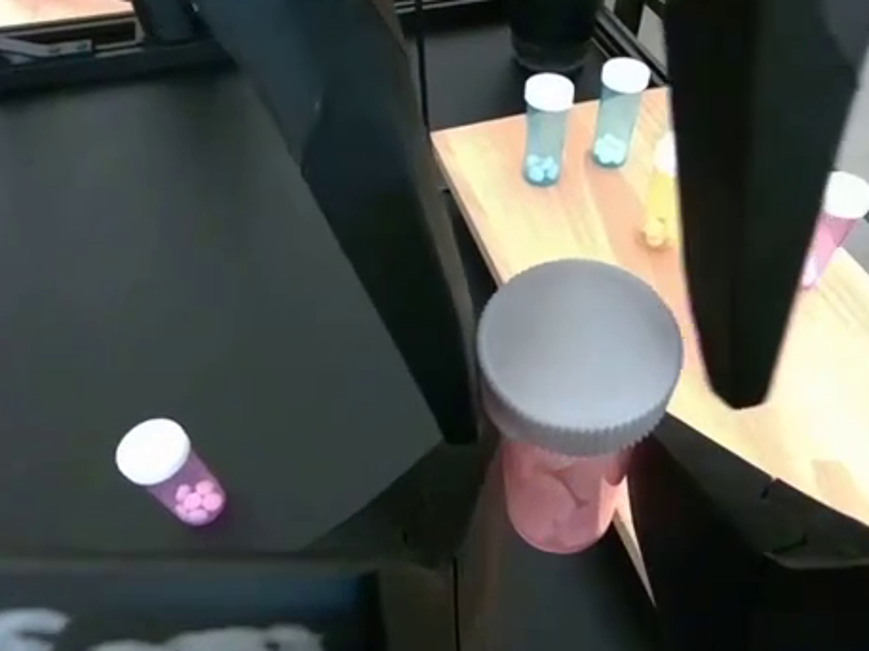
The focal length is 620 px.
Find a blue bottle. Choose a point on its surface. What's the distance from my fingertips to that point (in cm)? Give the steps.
Where the fingertips would meet: at (560, 422), depth ≈ 10.9 cm
Blue bottle: at (626, 75), depth ≈ 34.7 cm
Ahead = object depth - fingertip depth = 34.7 - 10.9 = 23.8 cm
Right of the fingertips ≈ 6.1 cm
Down from the fingertips ≈ -15.6 cm
Distance = sqrt(ahead^2 + right^2 + down^2) = sqrt(23.8^2 + 6.1^2 + (-15.6)^2) = 29.1 cm
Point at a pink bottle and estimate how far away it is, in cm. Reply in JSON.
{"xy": [162, 465], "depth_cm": 24.6}
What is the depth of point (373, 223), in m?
0.069
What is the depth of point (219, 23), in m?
0.061
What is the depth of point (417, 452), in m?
0.315
